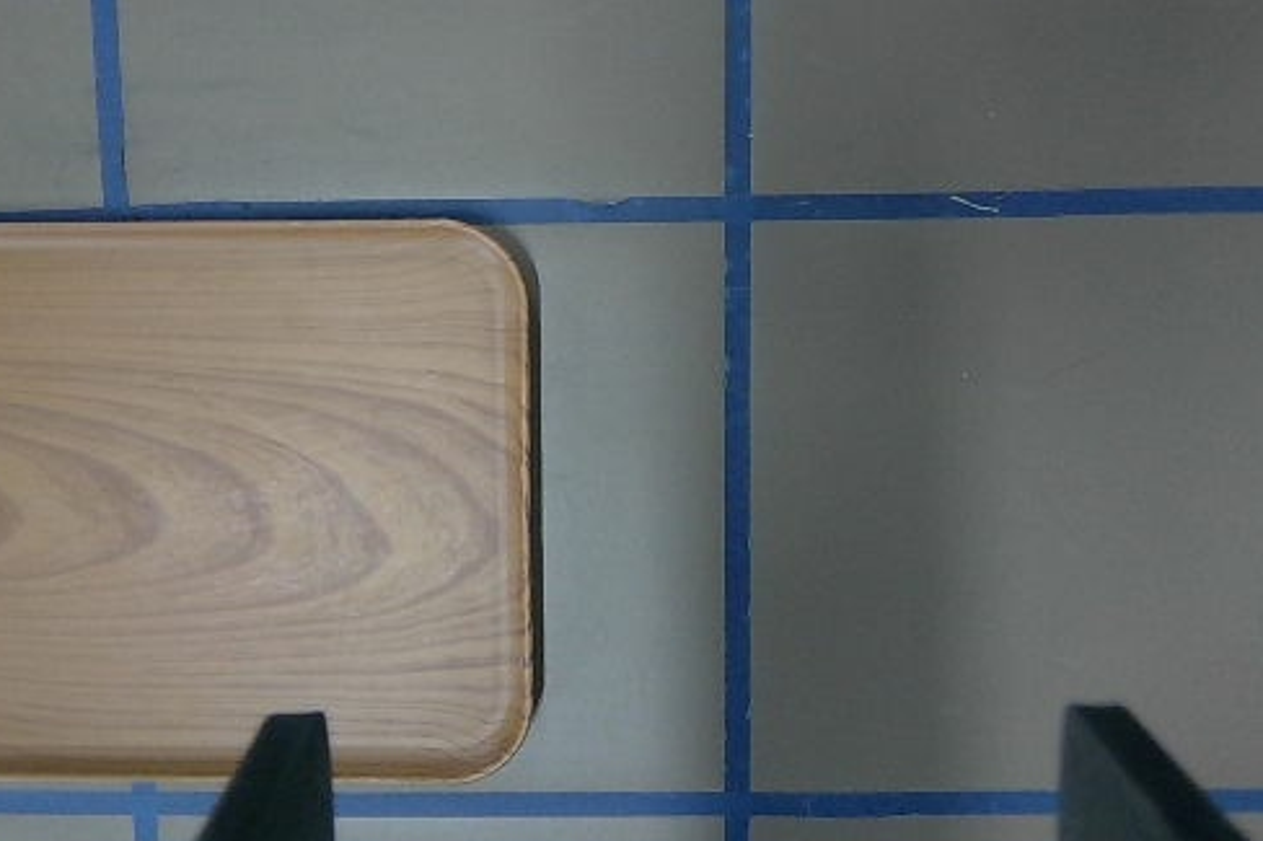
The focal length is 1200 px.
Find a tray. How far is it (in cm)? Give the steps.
Pixel: (117, 492)
Edge pixels: (146, 226), (146, 775)
Apparent size = 775 − 226 = 549 px
Actual size ≈ 22.4 cm
Distance from the camera = focal length × actual size ÷ apparent size = 1200 × 22.4 ÷ 549 = 49.0 cm
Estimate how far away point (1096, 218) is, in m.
0.463
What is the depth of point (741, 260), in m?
0.468
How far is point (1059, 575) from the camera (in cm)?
47.6
